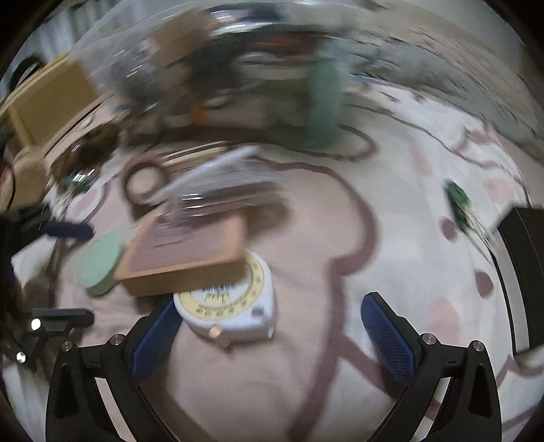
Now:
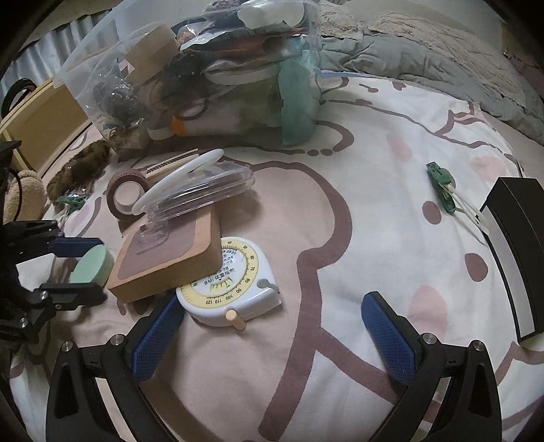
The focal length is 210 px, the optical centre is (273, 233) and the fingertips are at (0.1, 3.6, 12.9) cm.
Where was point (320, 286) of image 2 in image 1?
[345, 292]
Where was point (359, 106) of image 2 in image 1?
[381, 114]
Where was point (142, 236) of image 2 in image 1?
[158, 228]
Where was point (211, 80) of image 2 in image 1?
[241, 71]
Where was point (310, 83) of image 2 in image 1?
[342, 87]
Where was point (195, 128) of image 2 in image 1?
[217, 118]
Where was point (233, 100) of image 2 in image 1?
[261, 95]
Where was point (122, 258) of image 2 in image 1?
[134, 249]
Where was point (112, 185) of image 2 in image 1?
[127, 172]
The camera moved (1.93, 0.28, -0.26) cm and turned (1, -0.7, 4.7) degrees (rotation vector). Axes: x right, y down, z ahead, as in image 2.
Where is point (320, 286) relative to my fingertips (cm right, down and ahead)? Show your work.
In image 1: (345, 292)
Lens distortion: too large to triangulate
Depth ≈ 10.5 cm
Right of the camera = (x − centre x) × depth / focal length = (320 − 273) × 10.5 / 210 = 2.4 cm
Down from the camera = (y − centre y) × depth / focal length = (286 − 233) × 10.5 / 210 = 2.6 cm
Offset = (right, down, depth) − fingertips = (2.4, 2.6, 10.5) − (0.1, 3.6, 12.9) = (2.3, -1.0, -2.4) cm
Would the fingertips close on that exact spot? maybe
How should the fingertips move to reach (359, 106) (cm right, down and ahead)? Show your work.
In image 1: (381, 114)
Lens distortion: too large to triangulate
Depth ≈ 23.1 cm
Right of the camera ≈ 11.7 cm
Down from the camera ≈ -17.4 cm
Offset = (right, down, depth) − fingertips = (11.7, -17.4, 23.1) − (0.1, 3.6, 12.9) = (11.6, -21.0, 10.2) cm
Would the fingertips close on that exact spot? no
